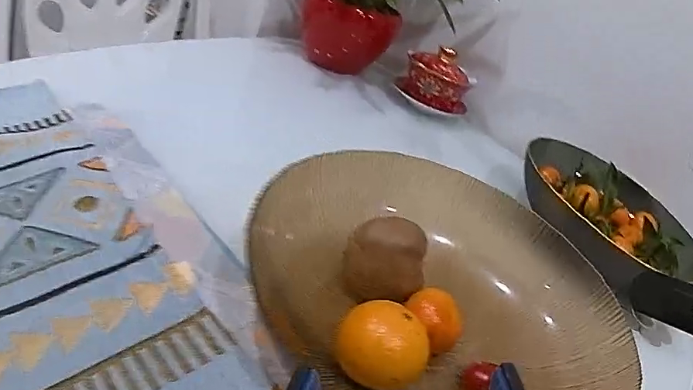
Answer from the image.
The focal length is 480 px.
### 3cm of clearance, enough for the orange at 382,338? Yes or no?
no

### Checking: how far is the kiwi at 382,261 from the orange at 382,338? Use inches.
2.8in or so.

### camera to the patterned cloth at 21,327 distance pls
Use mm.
Somewhere near 197mm.

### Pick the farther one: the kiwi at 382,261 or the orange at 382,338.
The more distant is the kiwi.

